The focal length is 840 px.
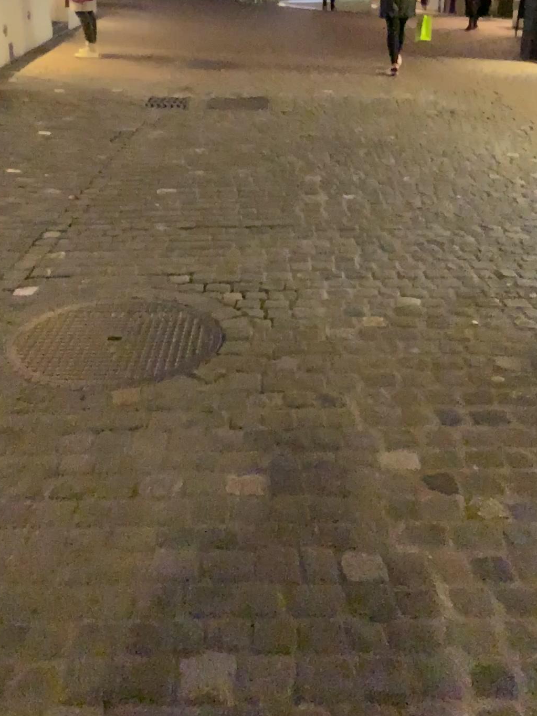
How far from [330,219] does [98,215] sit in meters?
1.15

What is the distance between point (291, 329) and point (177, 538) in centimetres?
115

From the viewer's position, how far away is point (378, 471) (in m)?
2.18

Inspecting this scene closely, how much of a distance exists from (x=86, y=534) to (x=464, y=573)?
2.79 feet

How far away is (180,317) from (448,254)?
130 centimetres

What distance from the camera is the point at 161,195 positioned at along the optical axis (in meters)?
4.45

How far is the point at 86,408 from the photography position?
246 centimetres

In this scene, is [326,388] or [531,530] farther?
[326,388]

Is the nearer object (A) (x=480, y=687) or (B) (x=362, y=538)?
(A) (x=480, y=687)

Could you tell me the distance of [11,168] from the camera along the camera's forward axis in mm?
4836

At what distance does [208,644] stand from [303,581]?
0.86 ft

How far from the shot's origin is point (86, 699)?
5.05 feet

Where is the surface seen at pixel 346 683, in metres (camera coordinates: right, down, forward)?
(0.14, 0.59, 1.57)

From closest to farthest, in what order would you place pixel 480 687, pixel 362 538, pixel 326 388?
pixel 480 687, pixel 362 538, pixel 326 388

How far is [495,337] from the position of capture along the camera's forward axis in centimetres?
289

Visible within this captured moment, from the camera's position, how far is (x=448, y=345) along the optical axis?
9.25 ft

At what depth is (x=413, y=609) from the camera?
5.73 feet

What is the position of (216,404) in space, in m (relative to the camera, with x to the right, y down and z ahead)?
(-0.15, 0.14, 2.49)

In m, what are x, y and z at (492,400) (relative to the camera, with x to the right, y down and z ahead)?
(0.66, 0.12, 2.49)

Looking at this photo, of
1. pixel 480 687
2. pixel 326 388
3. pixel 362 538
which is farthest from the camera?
pixel 326 388

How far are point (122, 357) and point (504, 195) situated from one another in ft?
8.91

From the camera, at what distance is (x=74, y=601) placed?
1.76 m
